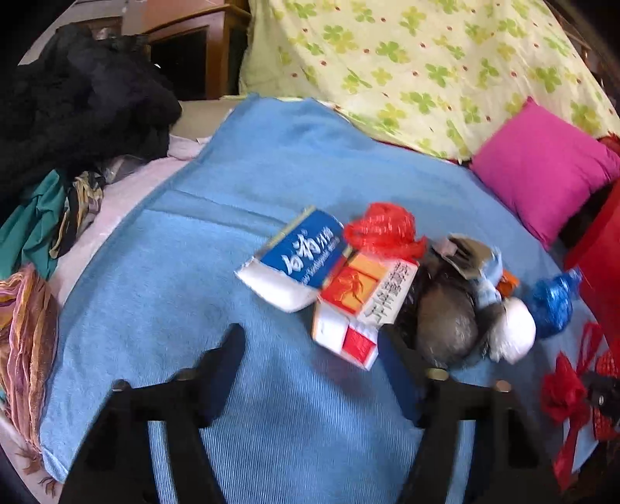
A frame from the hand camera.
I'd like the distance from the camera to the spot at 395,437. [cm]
11.9
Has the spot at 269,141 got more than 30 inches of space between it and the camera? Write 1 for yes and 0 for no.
0
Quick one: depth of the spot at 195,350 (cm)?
15.2
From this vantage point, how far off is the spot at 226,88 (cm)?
65.0
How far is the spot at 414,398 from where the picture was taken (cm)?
6.8
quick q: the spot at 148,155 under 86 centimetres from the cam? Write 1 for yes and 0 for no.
1
